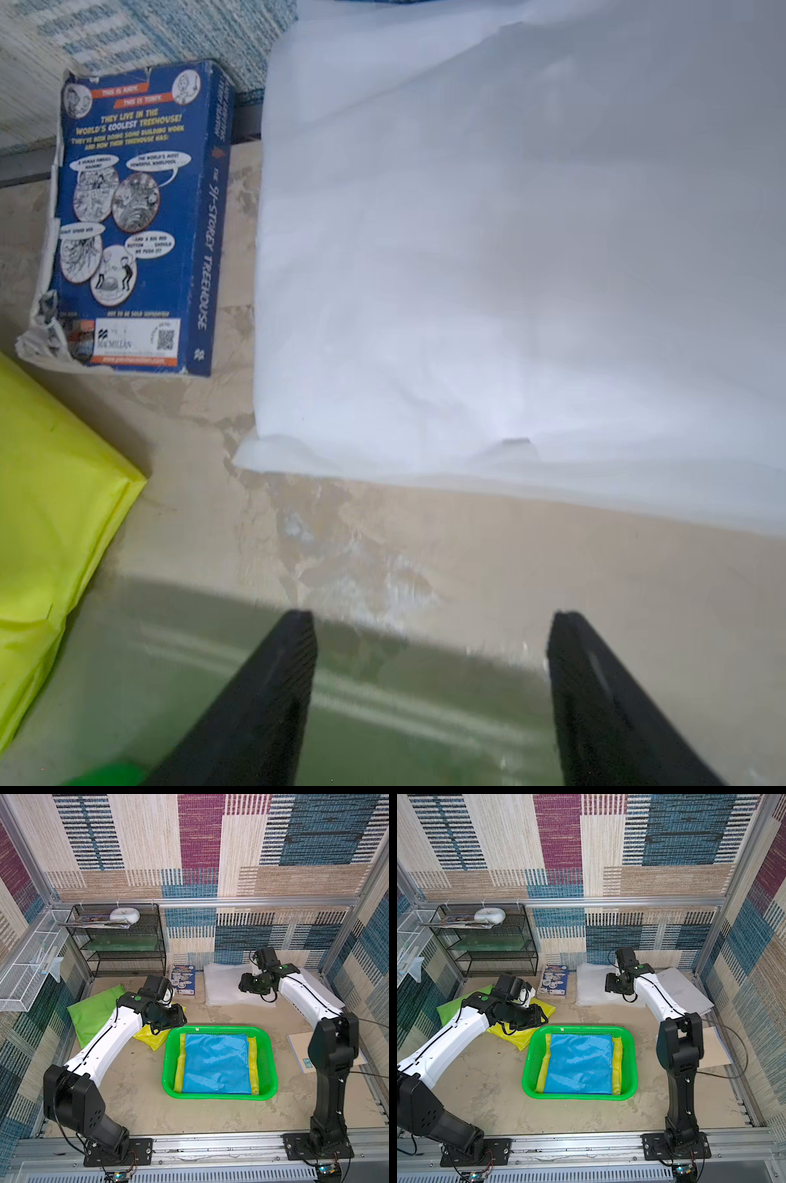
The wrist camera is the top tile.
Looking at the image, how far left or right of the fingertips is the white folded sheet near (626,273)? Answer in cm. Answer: Right by 7.9 centimetres
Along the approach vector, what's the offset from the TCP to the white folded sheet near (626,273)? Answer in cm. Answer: ~12.1 centimetres
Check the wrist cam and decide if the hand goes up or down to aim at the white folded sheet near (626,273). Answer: Up
